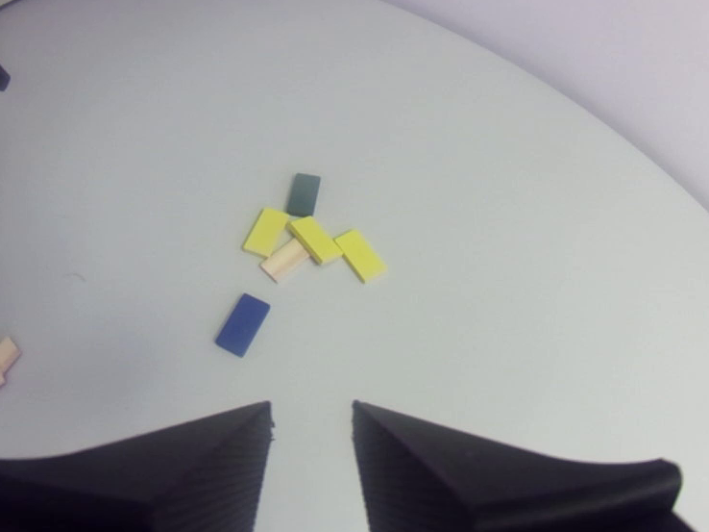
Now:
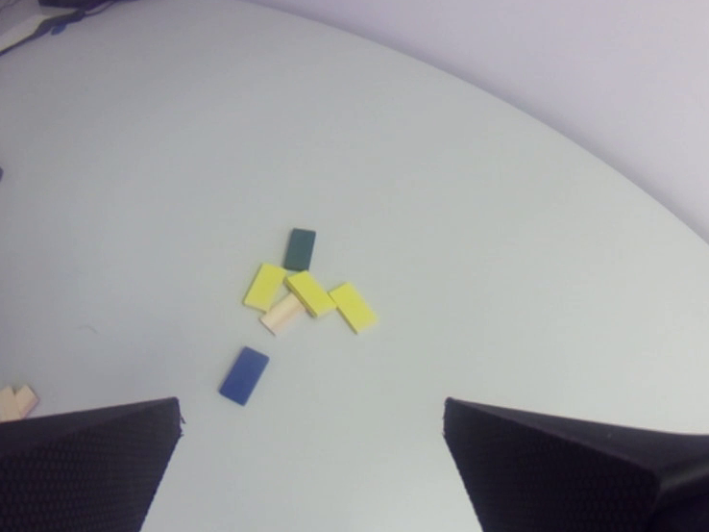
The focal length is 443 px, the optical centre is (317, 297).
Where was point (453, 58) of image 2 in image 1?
[462, 18]
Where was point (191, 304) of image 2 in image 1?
[187, 249]
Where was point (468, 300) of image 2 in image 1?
[480, 254]
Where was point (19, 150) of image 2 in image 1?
[11, 100]
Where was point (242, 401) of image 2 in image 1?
[240, 353]
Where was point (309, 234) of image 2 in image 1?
[314, 179]
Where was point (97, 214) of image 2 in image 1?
[90, 159]
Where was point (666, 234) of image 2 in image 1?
[675, 205]
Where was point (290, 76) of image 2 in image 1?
[295, 28]
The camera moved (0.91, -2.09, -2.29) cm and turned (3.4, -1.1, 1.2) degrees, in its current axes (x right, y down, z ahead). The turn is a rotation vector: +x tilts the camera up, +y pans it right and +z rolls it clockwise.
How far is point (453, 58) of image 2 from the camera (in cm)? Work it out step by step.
Same point in image 1: (462, 18)
Lens distortion: too large to triangulate
Depth ≈ 54.1 cm
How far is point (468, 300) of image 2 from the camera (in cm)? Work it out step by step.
Same point in image 1: (480, 254)
Lens distortion: too large to triangulate
Depth ≈ 36.6 cm
